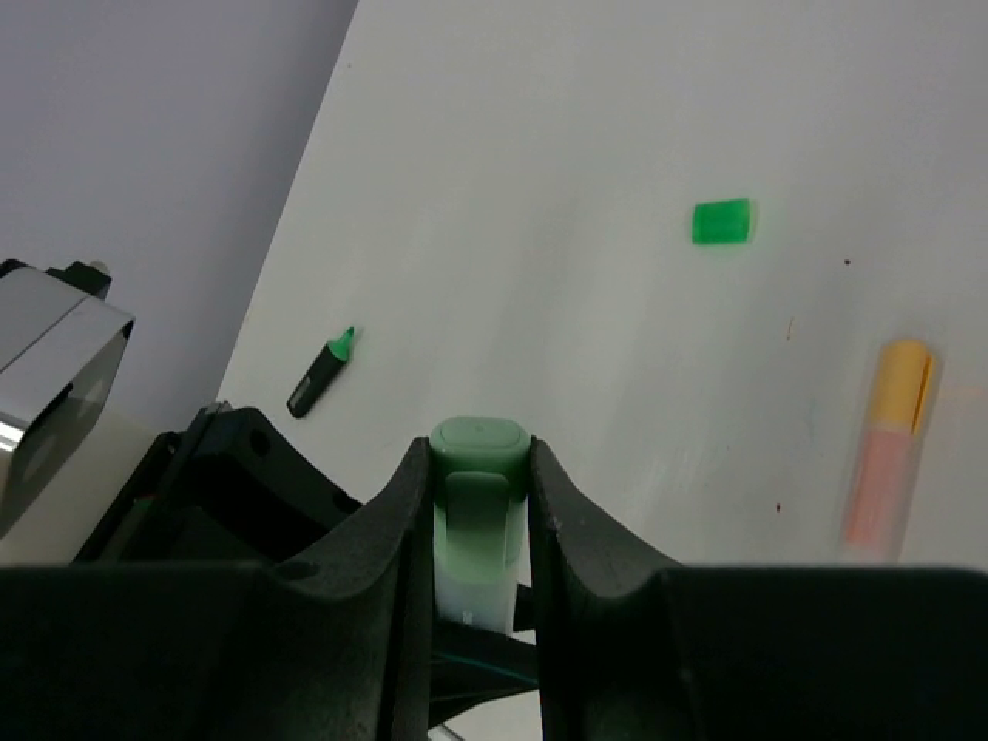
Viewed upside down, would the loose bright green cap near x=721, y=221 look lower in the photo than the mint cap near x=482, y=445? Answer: Yes.
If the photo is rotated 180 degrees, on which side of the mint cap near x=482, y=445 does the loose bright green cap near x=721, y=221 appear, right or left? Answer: Left.
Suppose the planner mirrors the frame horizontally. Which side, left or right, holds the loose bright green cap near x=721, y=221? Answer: Left.
